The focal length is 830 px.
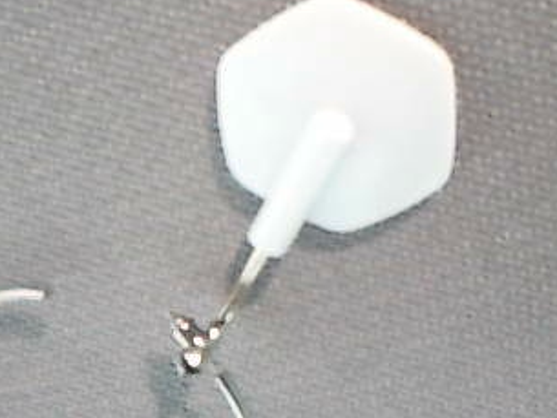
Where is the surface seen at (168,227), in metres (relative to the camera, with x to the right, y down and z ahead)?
(-0.015, 0.003, 0.118)

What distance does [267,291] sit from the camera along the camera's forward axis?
12.0cm

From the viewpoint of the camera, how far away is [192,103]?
11.0cm

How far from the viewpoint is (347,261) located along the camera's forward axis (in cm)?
11.6

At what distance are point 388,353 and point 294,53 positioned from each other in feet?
0.152

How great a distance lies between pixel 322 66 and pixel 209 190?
0.025 meters

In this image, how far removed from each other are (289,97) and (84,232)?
0.125 feet

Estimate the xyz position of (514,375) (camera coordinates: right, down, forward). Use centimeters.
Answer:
(3.4, 2.4, 11.9)

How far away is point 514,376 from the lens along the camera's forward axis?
0.390 feet

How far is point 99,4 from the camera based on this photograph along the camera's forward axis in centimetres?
10.7

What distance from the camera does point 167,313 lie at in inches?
4.92

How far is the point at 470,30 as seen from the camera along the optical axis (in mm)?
100

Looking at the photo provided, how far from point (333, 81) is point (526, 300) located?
0.041m

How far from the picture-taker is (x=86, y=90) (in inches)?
4.41

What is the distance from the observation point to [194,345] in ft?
0.413

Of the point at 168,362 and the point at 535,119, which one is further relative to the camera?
the point at 168,362

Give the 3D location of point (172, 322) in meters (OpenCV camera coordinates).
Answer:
(-0.016, 0.017, 0.125)
